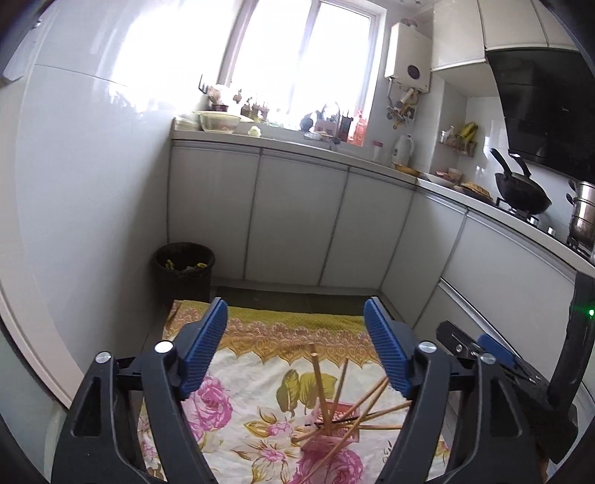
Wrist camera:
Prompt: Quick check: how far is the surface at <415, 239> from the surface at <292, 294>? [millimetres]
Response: 714mm

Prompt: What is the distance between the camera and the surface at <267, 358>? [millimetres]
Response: 471mm

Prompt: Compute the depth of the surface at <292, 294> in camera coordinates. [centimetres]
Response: 123.5cm

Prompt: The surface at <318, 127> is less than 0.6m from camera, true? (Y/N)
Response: N

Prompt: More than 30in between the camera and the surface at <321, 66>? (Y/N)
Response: Y

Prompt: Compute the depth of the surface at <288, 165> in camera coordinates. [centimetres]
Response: 93.5cm

